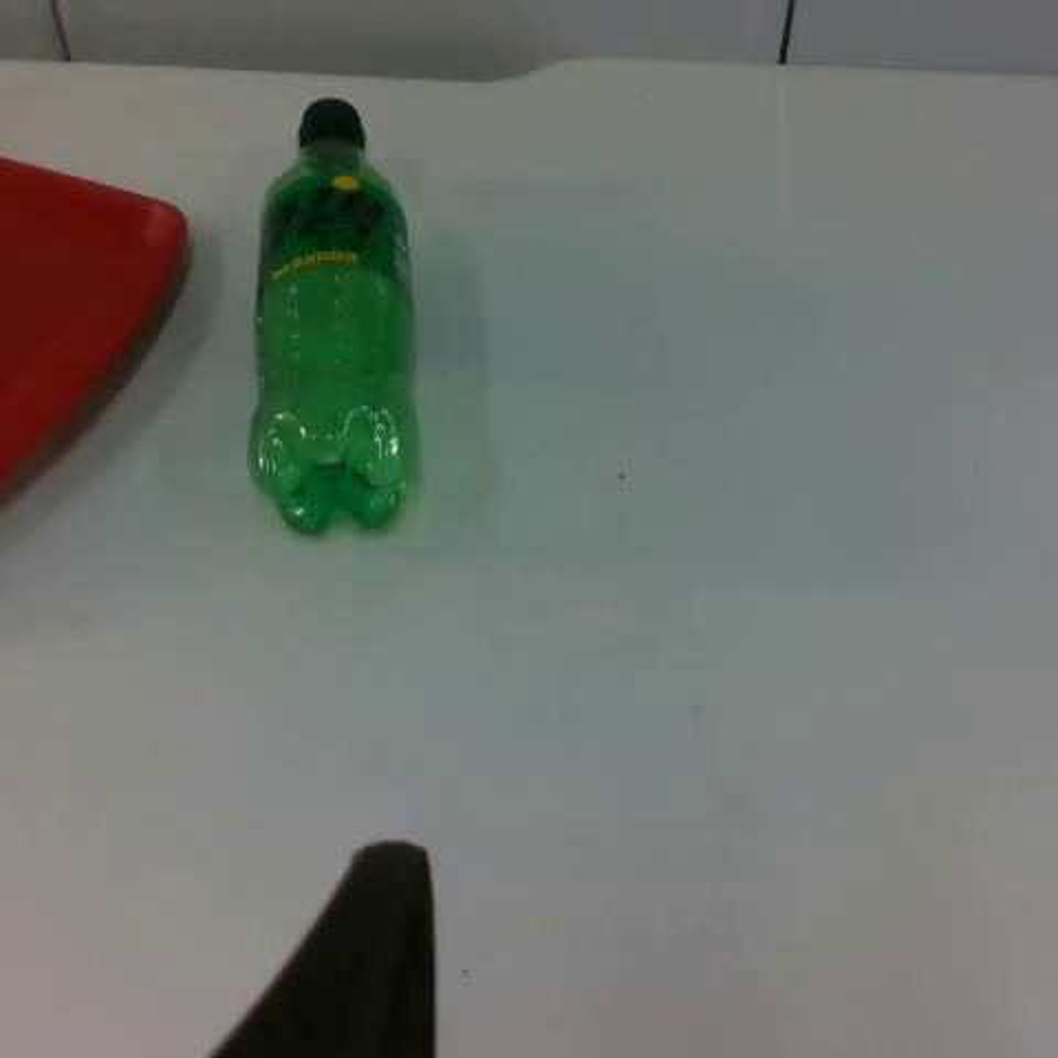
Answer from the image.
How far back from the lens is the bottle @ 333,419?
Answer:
About 47.9cm
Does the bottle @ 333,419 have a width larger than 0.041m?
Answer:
Yes
